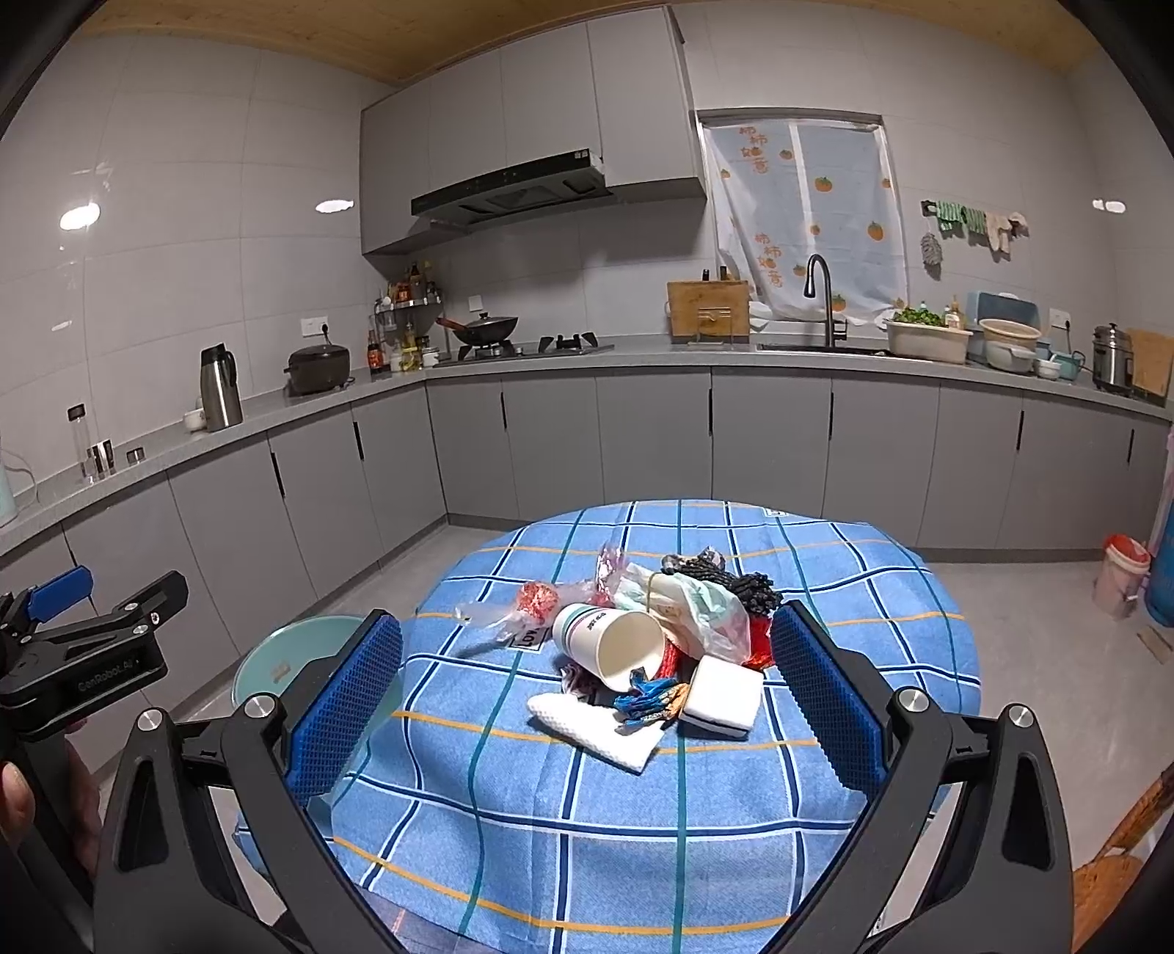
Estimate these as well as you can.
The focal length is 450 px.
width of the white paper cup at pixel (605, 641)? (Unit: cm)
Close to 5.9 centimetres.
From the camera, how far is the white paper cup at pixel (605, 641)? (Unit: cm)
Roughly 33.7 centimetres.
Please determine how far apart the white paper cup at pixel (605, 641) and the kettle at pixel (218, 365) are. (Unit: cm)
About 140.1 centimetres, straight-line.
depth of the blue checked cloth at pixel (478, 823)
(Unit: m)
Approximately 0.267 metres.
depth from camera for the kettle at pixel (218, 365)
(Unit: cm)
That's 102.2 centimetres.
